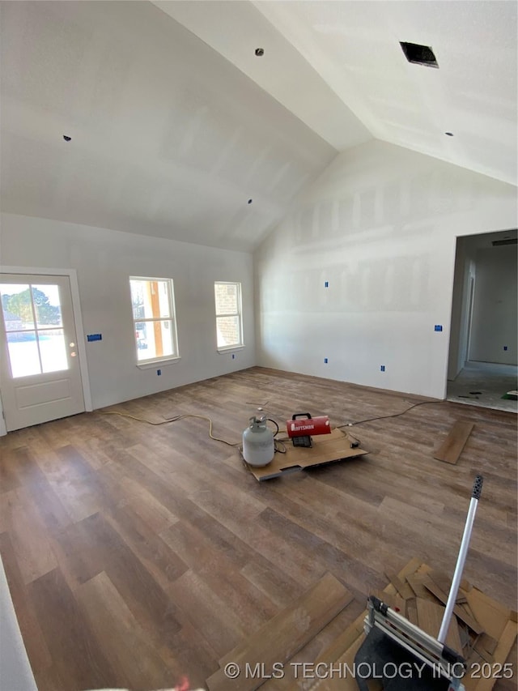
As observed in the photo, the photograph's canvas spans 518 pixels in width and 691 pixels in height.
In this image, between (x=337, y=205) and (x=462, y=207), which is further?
(x=337, y=205)

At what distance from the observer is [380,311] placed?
507 centimetres

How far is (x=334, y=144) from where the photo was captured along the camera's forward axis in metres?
4.88

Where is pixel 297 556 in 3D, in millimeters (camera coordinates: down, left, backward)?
(1387, -253, -1868)

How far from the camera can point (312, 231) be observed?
19.0ft

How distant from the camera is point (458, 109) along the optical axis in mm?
2098

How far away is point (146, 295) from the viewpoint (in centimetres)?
538

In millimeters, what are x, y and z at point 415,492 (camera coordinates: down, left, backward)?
(1269, -1357, -2455)

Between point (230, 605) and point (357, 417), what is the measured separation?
293cm

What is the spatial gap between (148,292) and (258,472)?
4111 mm

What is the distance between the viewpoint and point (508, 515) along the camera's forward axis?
7.11 ft

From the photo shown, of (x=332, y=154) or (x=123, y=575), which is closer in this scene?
(x=123, y=575)

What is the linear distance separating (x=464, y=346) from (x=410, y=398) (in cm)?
333

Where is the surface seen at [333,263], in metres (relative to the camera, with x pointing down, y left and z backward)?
(-1.61, -1.46, -5.59)

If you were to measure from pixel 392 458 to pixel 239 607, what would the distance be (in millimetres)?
2073

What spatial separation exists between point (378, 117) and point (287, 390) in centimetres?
421

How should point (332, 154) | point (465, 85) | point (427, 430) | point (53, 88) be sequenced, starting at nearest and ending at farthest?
point (465, 85) < point (53, 88) < point (427, 430) < point (332, 154)

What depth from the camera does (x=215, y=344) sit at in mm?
6418

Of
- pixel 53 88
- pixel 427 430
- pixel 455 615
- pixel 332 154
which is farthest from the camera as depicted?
pixel 332 154

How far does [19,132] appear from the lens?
2834 mm

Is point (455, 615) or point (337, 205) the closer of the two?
point (455, 615)

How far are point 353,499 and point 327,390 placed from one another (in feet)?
9.75

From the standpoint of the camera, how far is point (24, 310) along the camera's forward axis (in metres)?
3.80
